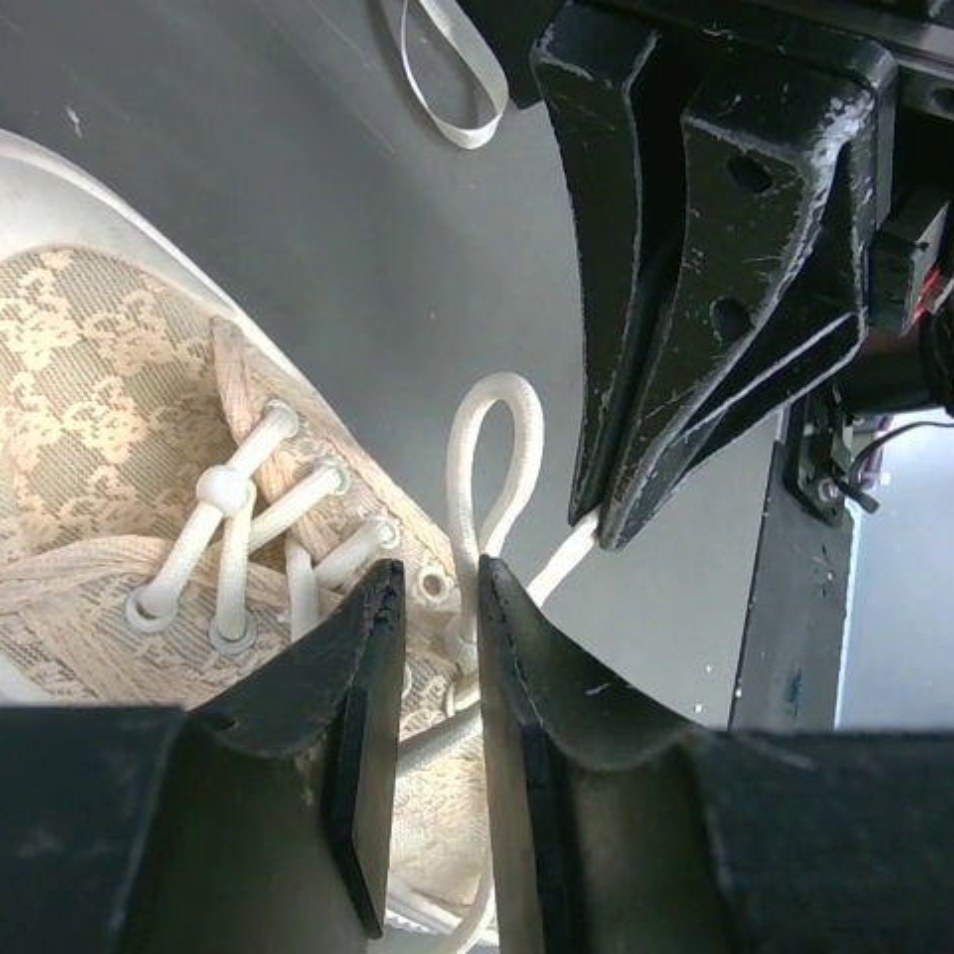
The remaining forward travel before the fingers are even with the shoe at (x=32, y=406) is 0.6 inches.
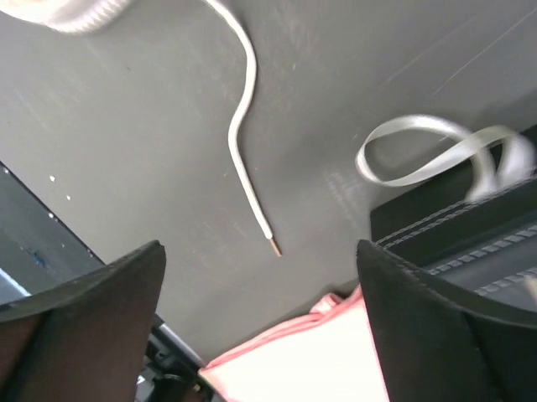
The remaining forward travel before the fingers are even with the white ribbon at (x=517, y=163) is 1.6 inches.
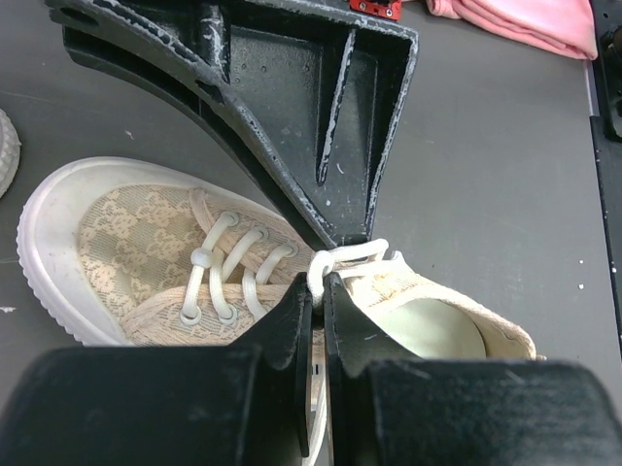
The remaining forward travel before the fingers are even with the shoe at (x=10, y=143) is 3.0 inches.
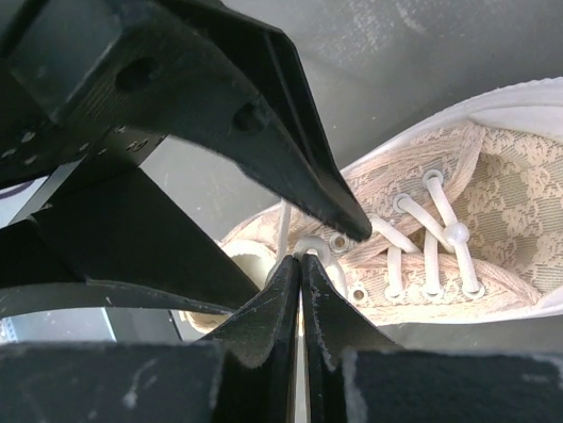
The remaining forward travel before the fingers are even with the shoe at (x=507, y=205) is 1.1 inches.
